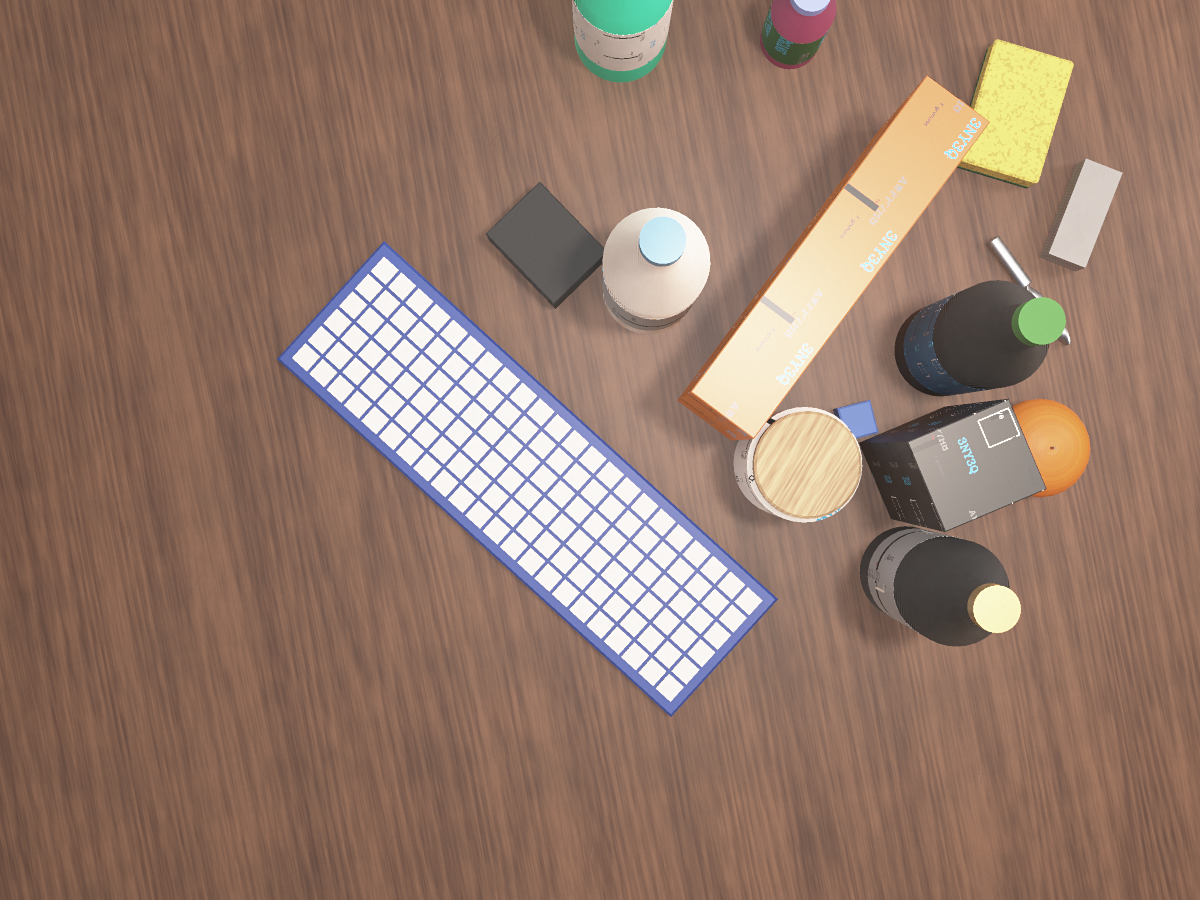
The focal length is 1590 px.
Estimate the distance between the camera and the bottle near (x=938, y=585).
Options: 0.6 m | 1.1 m
1.1 m

what depth is the surface at (x=276, y=114) at
Options: 3.6 m | 1.3 m | 6.0 m | 2.2 m
1.3 m

What distance is the box near (x=833, y=261) from the camera at?
Options: 1.1 m | 0.5 m | 2.3 m
1.1 m

